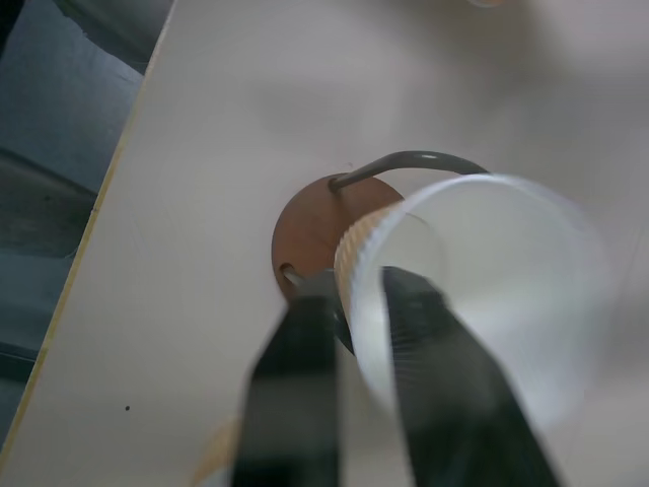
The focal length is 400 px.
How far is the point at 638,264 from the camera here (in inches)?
12.14

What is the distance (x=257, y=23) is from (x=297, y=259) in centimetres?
16.1

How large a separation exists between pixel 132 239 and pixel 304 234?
112mm

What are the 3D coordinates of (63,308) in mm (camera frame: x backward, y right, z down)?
(-253, -163, 42)

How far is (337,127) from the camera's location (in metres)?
0.28

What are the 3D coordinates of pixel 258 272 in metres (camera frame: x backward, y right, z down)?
(-0.270, -0.041, 0.020)

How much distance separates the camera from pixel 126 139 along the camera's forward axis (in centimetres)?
25.6

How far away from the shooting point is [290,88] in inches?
10.68

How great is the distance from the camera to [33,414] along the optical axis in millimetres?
252

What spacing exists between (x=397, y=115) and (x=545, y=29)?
143mm

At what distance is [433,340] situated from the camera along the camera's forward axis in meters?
0.07

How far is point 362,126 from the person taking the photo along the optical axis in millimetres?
281

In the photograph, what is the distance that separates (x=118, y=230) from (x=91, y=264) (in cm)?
2.7

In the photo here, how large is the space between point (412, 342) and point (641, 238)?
0.34m

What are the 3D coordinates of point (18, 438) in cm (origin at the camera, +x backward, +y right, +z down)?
(-25.1, -19.0, 12.4)

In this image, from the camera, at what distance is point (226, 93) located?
265 millimetres

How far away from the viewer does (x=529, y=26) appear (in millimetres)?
306
